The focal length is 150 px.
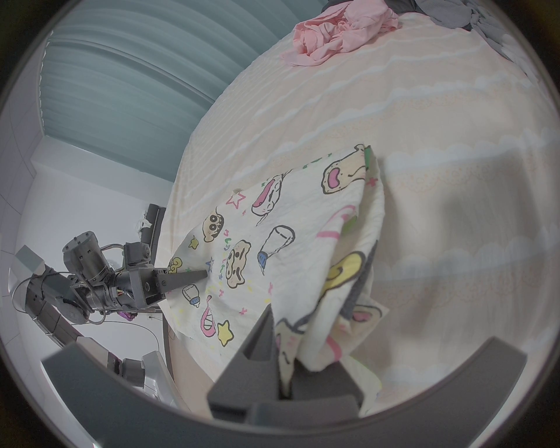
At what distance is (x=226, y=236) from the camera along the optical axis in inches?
8.35

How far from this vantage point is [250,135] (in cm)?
27.9

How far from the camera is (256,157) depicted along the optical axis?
23.5 cm

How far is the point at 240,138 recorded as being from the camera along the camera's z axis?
30.5 centimetres

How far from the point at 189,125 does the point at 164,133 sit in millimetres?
345

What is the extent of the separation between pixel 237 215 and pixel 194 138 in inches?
45.02

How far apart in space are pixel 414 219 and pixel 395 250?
0.083 ft

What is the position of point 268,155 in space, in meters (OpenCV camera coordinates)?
(-0.016, -0.101, 0.211)

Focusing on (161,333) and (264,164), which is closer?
(264,164)

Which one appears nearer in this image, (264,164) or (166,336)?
(264,164)

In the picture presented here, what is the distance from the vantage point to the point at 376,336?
0.079m

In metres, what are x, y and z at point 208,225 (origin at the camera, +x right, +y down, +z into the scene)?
(-0.114, 0.001, 0.228)

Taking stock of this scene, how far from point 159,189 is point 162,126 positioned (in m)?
1.095

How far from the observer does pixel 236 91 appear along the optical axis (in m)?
0.560

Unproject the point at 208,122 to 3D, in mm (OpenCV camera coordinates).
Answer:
(-432, -617, 759)

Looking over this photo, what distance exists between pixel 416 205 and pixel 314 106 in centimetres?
18.3

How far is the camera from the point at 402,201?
8.9 centimetres

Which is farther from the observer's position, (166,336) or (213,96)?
(166,336)

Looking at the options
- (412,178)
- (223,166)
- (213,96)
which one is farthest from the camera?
(213,96)

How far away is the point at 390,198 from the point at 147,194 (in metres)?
2.720

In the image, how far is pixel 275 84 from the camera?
0.939 feet

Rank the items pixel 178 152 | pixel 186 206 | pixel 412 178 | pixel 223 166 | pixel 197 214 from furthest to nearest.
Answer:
pixel 178 152 > pixel 186 206 > pixel 197 214 > pixel 223 166 > pixel 412 178

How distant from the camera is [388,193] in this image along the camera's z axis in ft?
0.326
